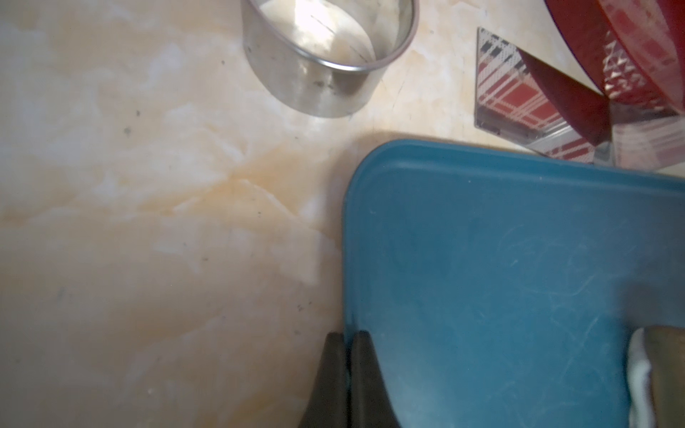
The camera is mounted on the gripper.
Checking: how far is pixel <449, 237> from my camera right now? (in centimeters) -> 12cm
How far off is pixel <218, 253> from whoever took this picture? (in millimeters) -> 93mm
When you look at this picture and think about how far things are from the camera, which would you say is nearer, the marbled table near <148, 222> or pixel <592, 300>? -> The marbled table near <148, 222>
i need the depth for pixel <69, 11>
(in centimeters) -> 9cm
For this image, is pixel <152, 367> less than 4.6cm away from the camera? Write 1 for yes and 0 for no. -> 0
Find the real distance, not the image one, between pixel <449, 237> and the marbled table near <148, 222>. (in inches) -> 5in
